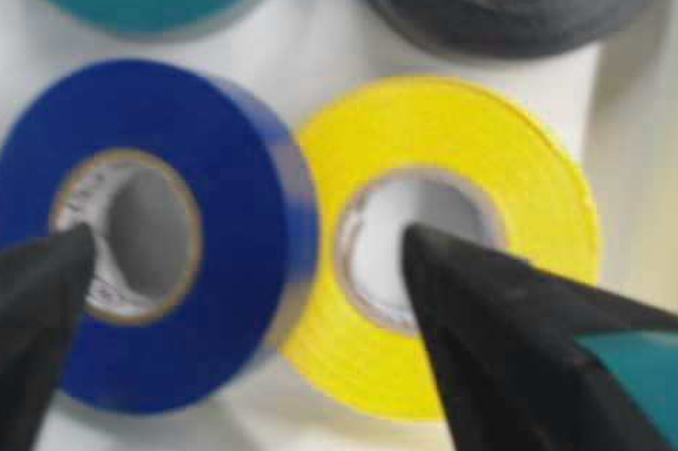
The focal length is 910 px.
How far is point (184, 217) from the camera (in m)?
0.213
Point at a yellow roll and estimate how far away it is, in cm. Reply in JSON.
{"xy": [454, 129], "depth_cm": 19.1}
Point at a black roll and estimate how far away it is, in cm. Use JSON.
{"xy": [451, 7], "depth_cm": 19.1}
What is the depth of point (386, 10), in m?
0.201
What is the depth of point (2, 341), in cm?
12.4
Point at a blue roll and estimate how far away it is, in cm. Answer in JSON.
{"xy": [153, 357], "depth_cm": 18.6}
